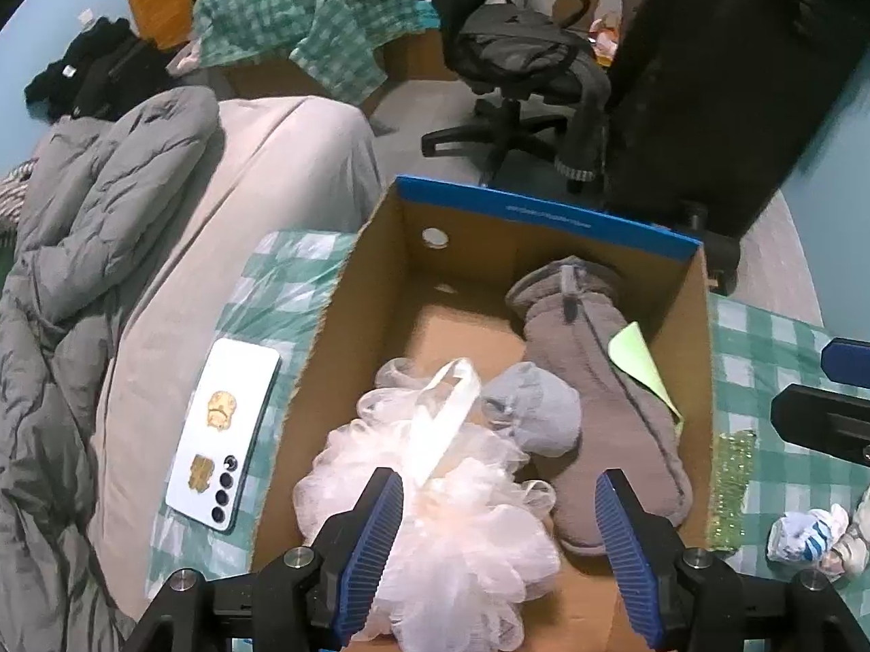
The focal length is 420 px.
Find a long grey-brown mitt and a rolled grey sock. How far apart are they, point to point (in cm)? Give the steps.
Long grey-brown mitt: pixel (608, 400), depth ≈ 25.3 cm
Rolled grey sock: pixel (533, 410), depth ≈ 23.3 cm
Gap across the image ≈ 4.9 cm
Depth gap = 25.3 − 23.3 = 2.0 cm
Straight-line distance = √(gap across the image² + depth gap²) = √(4.9² + 2.0²) = 5.3 cm
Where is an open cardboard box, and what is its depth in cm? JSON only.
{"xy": [363, 291], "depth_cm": 25.2}
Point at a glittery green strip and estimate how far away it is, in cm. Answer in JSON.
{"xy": [730, 488], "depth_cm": 27.8}
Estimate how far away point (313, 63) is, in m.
0.934
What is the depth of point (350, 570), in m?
0.073
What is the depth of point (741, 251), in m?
1.074
